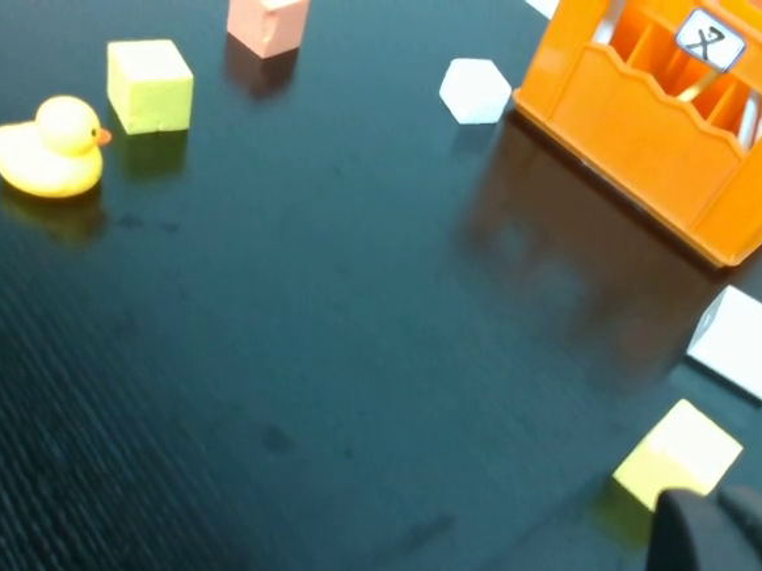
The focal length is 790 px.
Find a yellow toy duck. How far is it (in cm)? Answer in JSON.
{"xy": [47, 156], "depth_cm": 37.5}
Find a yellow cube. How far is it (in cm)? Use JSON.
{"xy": [686, 452], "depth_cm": 35.5}
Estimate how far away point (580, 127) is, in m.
0.530
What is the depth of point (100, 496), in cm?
30.2
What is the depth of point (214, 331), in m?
0.364
